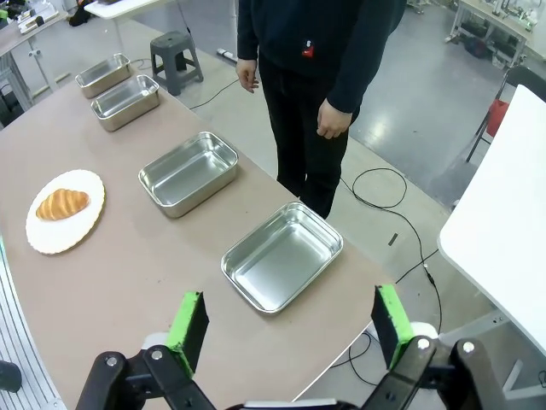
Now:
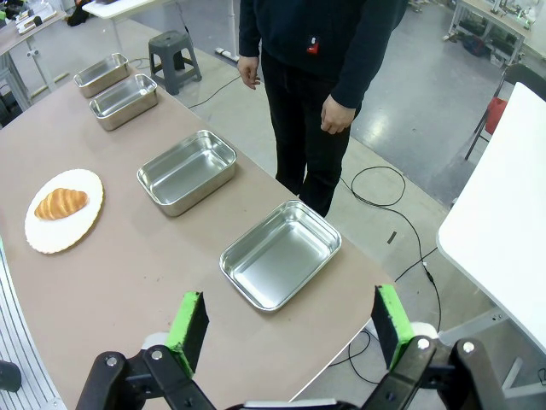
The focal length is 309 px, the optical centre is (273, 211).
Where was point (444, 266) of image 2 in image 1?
[445, 268]
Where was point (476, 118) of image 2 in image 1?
[478, 120]
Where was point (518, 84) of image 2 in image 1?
[519, 86]
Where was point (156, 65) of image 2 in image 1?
[158, 66]
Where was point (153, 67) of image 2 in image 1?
[154, 68]
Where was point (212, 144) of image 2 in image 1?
[214, 146]
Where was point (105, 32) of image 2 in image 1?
[107, 32]
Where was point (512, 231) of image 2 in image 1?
[513, 233]
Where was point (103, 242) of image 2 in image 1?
[104, 243]
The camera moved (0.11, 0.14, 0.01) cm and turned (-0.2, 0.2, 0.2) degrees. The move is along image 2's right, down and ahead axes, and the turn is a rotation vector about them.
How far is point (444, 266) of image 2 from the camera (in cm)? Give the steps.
Match in image 1: (445, 268)
Lens distortion: too large to triangulate
Depth by eye ≈ 144.0 cm
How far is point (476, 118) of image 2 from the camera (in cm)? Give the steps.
Match in image 1: (478, 120)
Lens distortion: too large to triangulate
Depth by eye ≈ 217.3 cm
